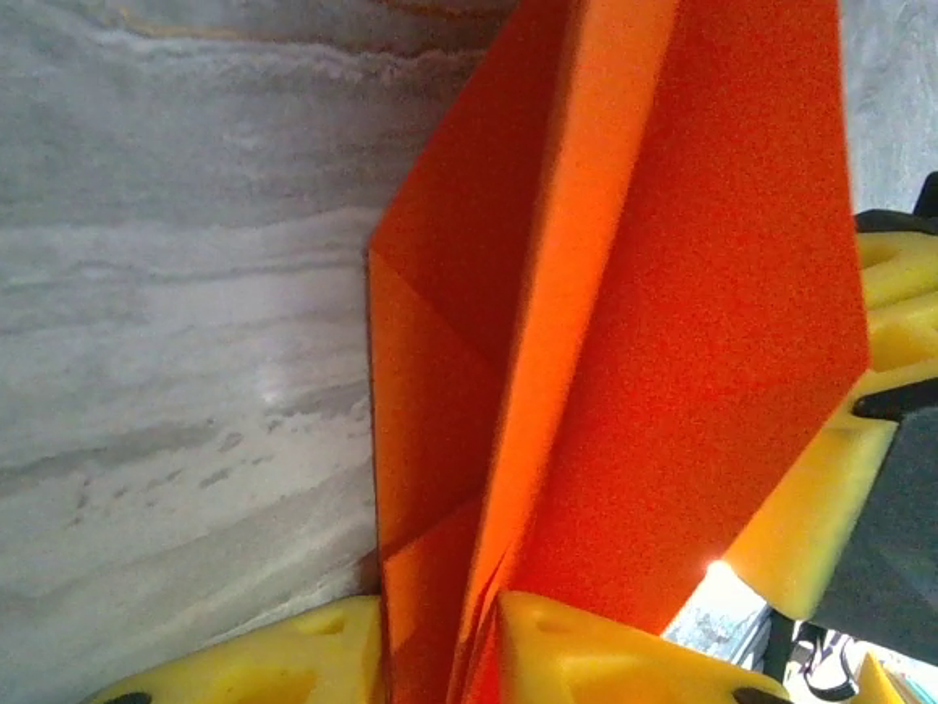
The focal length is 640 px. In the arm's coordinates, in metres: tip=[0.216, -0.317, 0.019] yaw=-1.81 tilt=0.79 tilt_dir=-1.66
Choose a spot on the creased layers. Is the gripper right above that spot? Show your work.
Creased layers: pixel (631, 324)
Spot straight below the gripper: (437, 628)
Offset right in the image: about 0.020 m
Offset up in the image: about 0.045 m
Image right, in the arm's axes = (cos(yaw), sin(yaw)) = (cos(-1.81), sin(-1.81)) = (-0.237, -0.972)
Image up, in the arm's axes = (-sin(yaw), cos(yaw)) = (0.972, -0.237)
Move = offset right * image right + offset up * image up = 0.020 * (-0.237, -0.972) + 0.045 * (0.972, -0.237) = (0.039, -0.030) m
New position = tip + move = (0.216, -0.317) + (0.039, -0.030) = (0.255, -0.347) m
Length of the move = sqrt(0.039^2 + (-0.030)^2) = 0.049 m
Lined up (within 0.02 m)? 0.049 >= 0.02, so no
